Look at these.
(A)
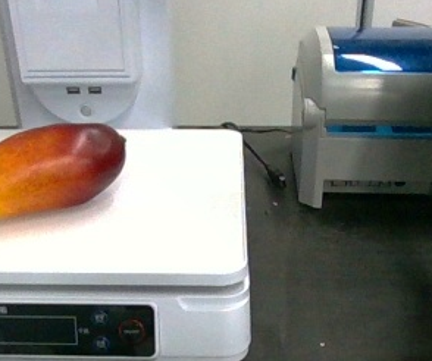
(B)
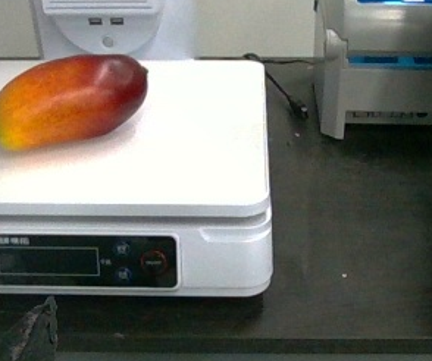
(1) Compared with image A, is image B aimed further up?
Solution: No.
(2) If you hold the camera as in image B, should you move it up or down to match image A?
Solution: Up.
